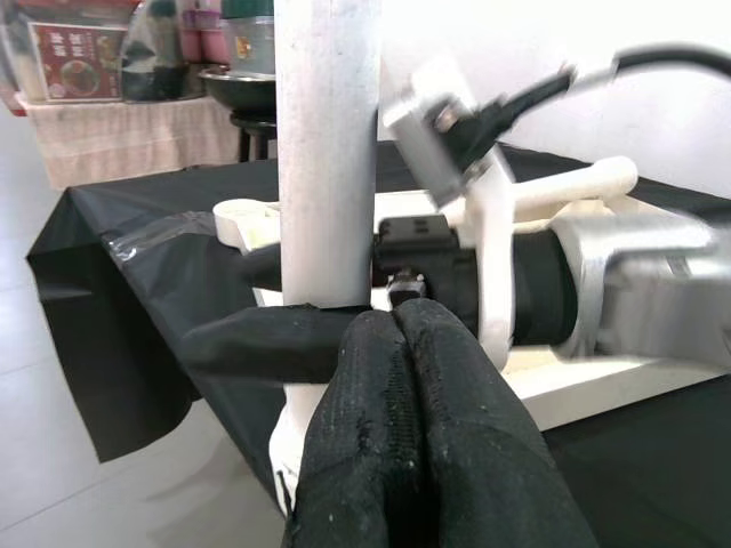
Q1. Determine whether pixel [481, 180] or pixel [237, 296] is closer to the camera.
A1. pixel [481, 180]

Q2. Identify the one closer to the camera: pixel [613, 191] or the leg near [329, 150].
A2. the leg near [329, 150]

Q3. What's the as-the-crow-flies distance from the leg near [329, 150] to pixel [581, 472]?
A3. 7.6 inches

Q4. Which of pixel [511, 204] and pixel [581, 472] is at the front, depth-wise?
A4. pixel [511, 204]

Q5. Give the depth of pixel [531, 438] relative to the camera.
A5. 2.4 inches

Q6. is the camera less than 12 inches away from pixel [559, 345]
Answer yes or no.
A6. yes

